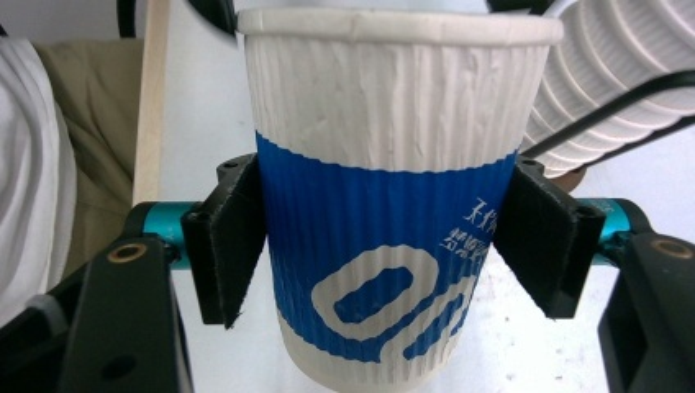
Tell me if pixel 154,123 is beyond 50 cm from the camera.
No.
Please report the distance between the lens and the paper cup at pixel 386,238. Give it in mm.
70 mm, roughly.
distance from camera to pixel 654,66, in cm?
14.1 cm from the camera.
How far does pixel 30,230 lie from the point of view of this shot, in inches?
Pixel 30,230 sits about 8.9 in away.
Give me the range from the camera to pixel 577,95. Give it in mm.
Somewhere near 171 mm.
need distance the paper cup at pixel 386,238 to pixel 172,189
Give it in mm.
It's about 167 mm.
